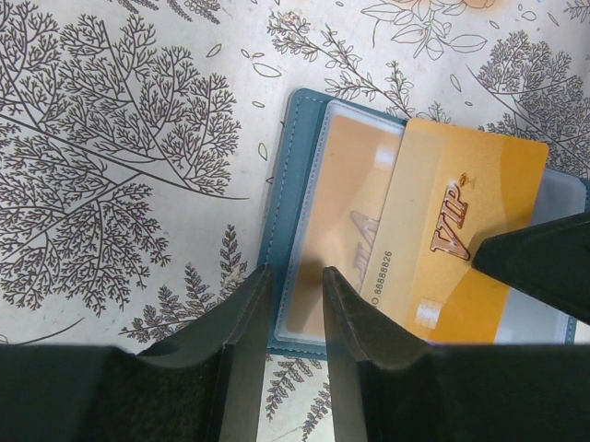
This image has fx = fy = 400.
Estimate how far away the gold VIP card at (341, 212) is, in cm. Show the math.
Actual size ≈ 9.4 cm
Edges: (307, 343), (367, 113)
Apparent size = √((367 − 307)² + (343 − 113)²) = 238 px
Depth = focal length × actual size ÷ apparent size = 400 × 9.4 ÷ 238 = 15.8 cm
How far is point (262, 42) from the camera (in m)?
0.15
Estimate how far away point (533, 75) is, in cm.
19.2
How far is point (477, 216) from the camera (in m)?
0.16
